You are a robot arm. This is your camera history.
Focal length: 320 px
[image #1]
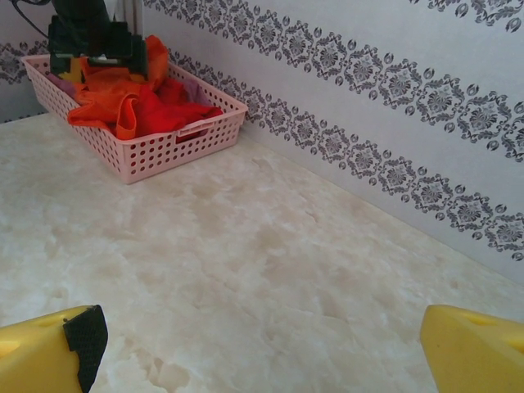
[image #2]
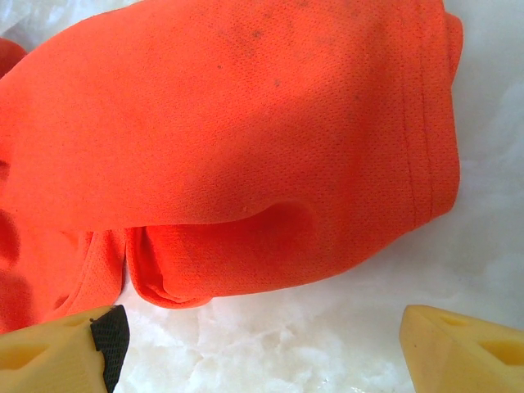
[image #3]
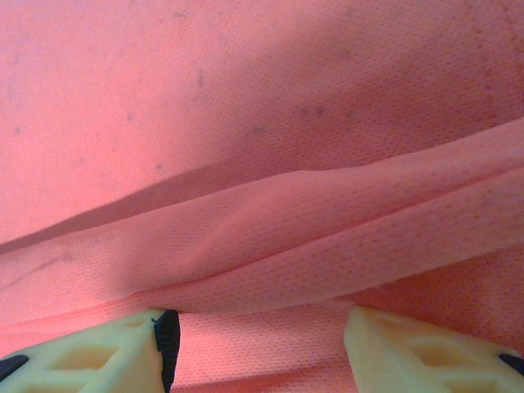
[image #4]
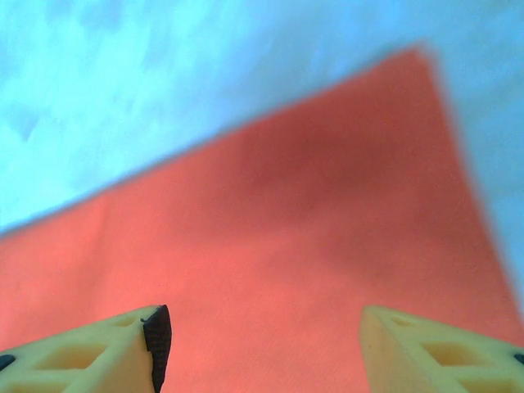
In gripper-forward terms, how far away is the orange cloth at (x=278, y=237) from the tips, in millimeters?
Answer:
about 55 mm
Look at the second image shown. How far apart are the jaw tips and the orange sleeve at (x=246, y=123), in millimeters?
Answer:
about 61 mm
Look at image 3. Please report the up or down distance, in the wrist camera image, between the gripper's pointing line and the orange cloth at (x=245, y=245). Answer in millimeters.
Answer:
up: 21 mm
